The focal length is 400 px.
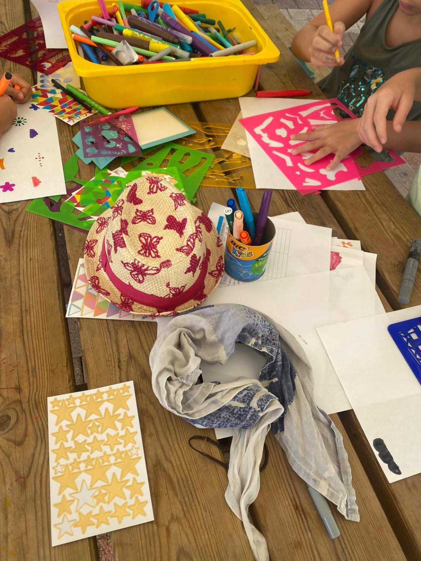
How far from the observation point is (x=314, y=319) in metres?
0.65

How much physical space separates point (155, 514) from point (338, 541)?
22cm

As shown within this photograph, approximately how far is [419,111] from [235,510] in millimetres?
1055

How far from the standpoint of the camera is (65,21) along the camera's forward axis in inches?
33.4

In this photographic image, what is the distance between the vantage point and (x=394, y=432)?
55 centimetres

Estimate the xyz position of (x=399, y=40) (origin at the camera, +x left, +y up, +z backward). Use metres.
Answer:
(-0.49, 0.63, -1.04)

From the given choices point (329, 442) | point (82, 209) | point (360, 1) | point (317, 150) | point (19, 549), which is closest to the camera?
point (19, 549)

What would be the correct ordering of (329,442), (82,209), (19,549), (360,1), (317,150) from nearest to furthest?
(19,549)
(329,442)
(82,209)
(317,150)
(360,1)

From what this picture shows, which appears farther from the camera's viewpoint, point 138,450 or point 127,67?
point 127,67

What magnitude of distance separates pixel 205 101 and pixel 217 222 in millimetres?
375

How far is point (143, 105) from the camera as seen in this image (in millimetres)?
885

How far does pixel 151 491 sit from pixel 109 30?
92cm

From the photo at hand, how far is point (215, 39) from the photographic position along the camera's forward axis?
0.94m

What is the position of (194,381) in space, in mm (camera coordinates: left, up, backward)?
(22, -134, -527)

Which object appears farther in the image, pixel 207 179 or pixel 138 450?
pixel 207 179

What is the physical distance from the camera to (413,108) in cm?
105

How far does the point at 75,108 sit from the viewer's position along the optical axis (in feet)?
2.85

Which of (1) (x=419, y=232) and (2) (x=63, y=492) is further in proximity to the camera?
(1) (x=419, y=232)

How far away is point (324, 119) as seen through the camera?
92 cm

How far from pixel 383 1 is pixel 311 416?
1.10 meters

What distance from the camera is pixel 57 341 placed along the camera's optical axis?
0.59 metres

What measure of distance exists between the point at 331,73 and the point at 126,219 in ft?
3.34

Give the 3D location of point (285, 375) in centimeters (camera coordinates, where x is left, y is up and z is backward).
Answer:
(-11, -13, -56)
